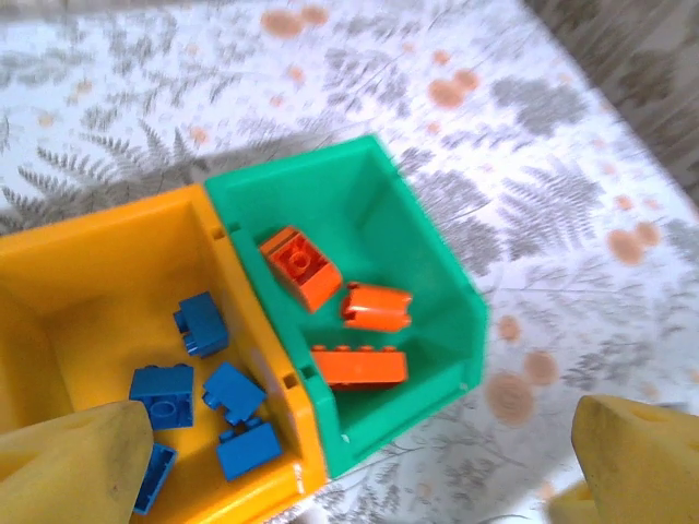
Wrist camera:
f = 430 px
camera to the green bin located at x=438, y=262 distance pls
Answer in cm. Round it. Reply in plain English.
The z-distance from the camera to the green bin located at x=438, y=262 is 27cm.
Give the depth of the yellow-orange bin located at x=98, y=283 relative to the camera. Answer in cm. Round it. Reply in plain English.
In this image, the depth of the yellow-orange bin located at x=98, y=283 is roughly 26cm.
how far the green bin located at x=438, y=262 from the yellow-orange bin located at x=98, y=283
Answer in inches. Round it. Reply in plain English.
From the green bin located at x=438, y=262 to the yellow-orange bin located at x=98, y=283 it is 8in.
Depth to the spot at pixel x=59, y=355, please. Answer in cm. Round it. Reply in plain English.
The spot at pixel x=59, y=355 appears at a camera distance of 25cm.
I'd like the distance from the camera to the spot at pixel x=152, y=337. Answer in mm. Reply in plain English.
In this image, the depth of the spot at pixel x=152, y=337 is roughly 270mm.
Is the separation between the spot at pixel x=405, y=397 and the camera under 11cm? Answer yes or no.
no
